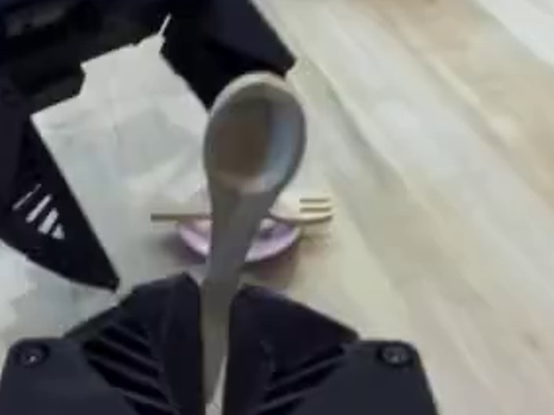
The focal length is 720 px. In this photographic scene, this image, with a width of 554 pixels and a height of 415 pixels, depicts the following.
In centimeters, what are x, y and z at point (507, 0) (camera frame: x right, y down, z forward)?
(21.4, -19.3, 70.6)

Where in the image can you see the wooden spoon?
(245, 157)

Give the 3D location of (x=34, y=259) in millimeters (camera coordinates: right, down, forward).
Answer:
(-102, 22, 291)

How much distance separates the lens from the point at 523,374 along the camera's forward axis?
0.383 m

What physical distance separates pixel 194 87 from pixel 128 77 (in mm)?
237

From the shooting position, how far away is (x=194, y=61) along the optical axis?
14.33 inches

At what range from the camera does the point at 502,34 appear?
2.154 feet

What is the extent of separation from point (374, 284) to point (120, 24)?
20.6cm

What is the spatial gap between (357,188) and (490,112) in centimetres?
14.3

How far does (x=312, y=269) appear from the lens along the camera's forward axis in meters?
0.433

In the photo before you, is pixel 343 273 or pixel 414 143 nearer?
pixel 343 273

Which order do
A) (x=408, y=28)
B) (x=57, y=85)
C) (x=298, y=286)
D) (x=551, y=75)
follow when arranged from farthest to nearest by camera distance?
1. (x=408, y=28)
2. (x=551, y=75)
3. (x=298, y=286)
4. (x=57, y=85)

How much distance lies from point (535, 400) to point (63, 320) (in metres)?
0.254

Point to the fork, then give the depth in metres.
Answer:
[292,210], 0.445 metres

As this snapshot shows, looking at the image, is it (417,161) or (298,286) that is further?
(417,161)

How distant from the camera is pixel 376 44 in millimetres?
640

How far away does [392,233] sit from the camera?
18.10 inches

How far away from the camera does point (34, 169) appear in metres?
0.296

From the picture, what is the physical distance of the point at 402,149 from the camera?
526 millimetres
